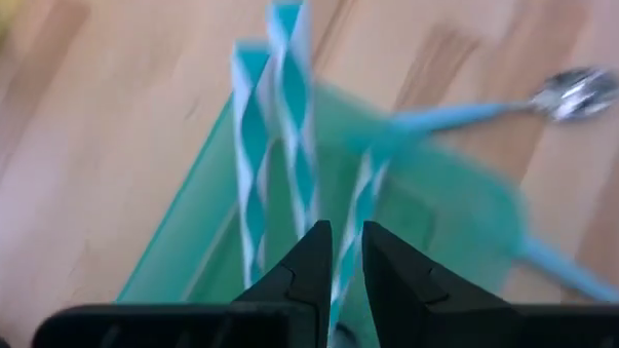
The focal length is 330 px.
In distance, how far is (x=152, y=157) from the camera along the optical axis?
0.643 ft

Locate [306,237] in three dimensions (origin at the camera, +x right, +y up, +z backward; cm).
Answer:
(-0.1, -1.7, -9.0)

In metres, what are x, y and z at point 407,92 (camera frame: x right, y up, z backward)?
(0.058, 0.048, -0.197)

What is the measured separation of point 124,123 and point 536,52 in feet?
0.823

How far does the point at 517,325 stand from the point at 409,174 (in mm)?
159

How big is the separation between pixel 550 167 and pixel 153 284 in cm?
23.9

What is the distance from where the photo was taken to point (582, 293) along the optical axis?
7.13 inches

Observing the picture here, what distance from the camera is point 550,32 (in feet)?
0.651

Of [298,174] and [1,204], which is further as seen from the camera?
[1,204]

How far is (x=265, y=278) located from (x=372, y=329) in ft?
0.451

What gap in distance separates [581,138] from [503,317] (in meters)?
0.209

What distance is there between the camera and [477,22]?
20.0 cm

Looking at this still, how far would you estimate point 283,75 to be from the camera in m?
0.121

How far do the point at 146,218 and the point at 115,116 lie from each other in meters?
0.063

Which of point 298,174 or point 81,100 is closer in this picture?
point 298,174

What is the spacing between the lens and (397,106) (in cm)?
19.6

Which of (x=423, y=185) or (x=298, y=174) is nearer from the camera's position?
(x=298, y=174)

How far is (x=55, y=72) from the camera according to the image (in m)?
0.202

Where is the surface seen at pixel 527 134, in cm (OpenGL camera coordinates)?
(12.9, 2.3, -19.2)

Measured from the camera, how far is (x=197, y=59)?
0.201 metres

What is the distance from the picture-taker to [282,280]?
66 millimetres
